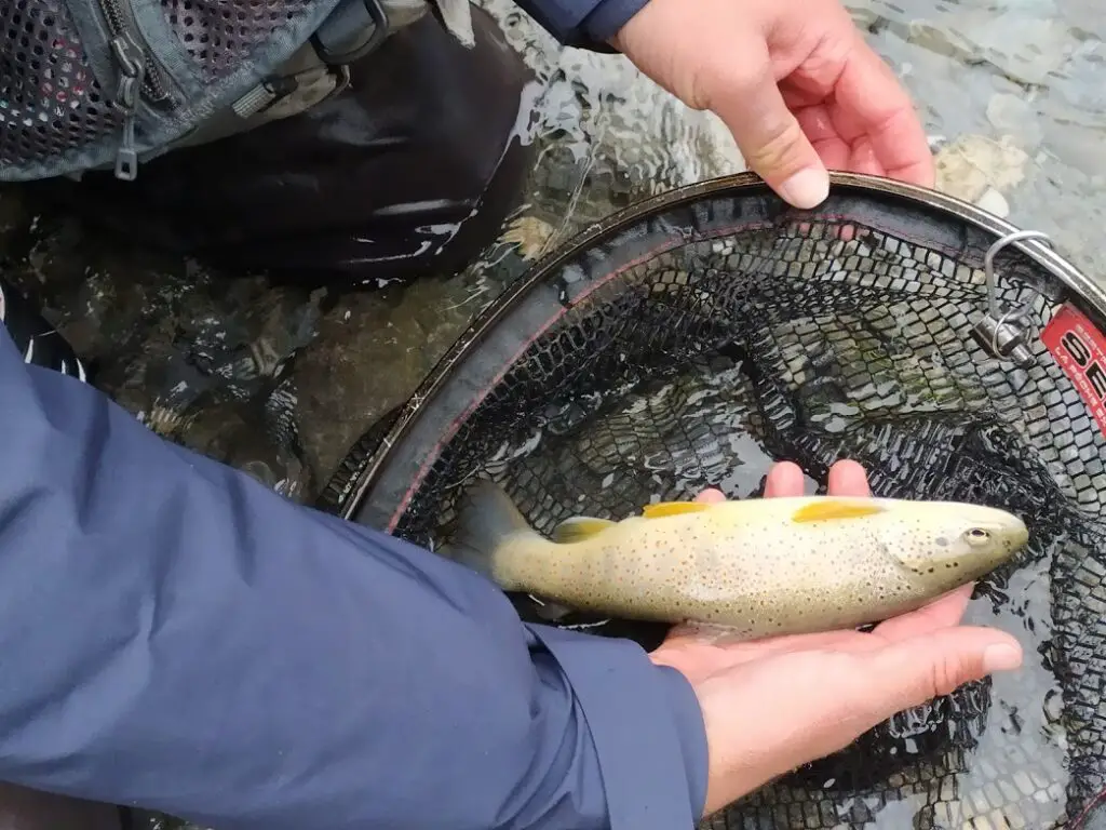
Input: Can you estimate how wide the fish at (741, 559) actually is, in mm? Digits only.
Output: 67
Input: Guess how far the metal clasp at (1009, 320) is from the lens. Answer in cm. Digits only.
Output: 58.7
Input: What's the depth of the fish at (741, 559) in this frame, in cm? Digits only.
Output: 65.0
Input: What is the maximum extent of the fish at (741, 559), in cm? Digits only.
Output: 27.1
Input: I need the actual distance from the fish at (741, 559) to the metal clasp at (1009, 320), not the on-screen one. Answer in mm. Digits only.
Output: 168
